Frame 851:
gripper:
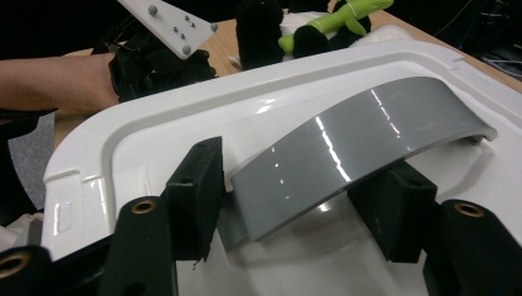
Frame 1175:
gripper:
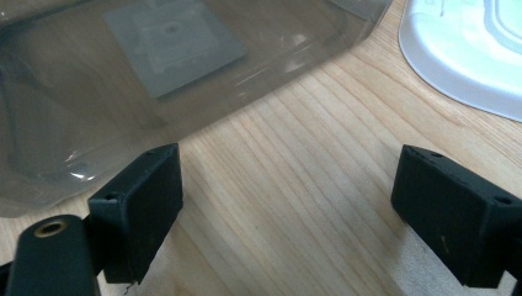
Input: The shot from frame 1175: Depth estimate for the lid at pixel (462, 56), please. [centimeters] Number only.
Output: 12.1
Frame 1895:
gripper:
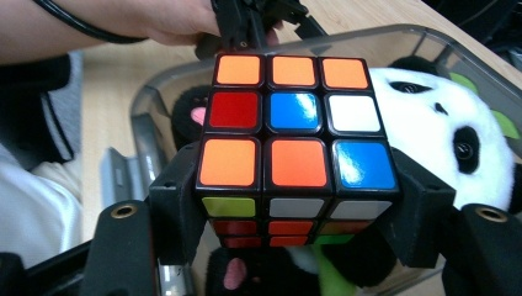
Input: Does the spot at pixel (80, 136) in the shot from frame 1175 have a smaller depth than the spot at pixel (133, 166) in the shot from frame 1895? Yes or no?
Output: Yes.
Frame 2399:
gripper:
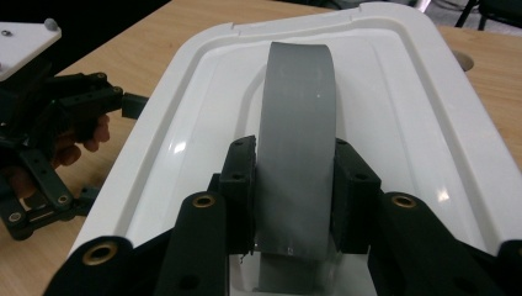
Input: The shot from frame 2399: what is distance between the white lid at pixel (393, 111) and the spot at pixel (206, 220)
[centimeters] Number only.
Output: 11.8
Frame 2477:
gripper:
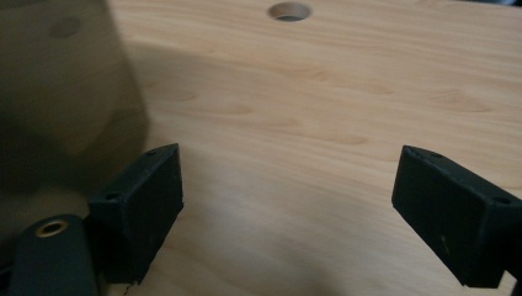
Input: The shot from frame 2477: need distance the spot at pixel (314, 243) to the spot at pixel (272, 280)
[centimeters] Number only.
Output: 2.9
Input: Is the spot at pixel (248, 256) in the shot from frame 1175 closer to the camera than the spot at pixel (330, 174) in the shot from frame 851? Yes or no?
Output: No.
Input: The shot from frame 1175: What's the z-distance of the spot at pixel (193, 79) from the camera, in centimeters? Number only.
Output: 12.9
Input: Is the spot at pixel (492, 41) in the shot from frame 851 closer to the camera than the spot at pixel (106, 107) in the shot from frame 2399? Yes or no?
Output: No.
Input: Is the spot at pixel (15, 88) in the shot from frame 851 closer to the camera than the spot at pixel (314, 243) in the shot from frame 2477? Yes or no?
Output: No.
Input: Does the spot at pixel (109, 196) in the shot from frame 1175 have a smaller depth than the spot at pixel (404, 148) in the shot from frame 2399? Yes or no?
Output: Yes.
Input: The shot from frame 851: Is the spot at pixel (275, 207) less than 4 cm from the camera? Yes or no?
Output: No.
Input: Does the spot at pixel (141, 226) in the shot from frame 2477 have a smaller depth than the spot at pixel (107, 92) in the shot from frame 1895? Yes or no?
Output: Yes.
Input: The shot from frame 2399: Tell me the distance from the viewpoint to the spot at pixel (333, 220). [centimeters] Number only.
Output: 8.7
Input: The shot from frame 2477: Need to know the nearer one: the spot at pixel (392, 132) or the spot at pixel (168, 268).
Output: spot at pixel (168, 268)
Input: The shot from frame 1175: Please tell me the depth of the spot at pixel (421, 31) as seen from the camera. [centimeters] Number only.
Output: 12.8
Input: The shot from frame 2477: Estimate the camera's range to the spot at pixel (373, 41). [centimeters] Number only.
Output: 25.7
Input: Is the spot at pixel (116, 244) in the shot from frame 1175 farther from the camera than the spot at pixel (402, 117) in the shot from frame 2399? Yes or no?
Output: No.
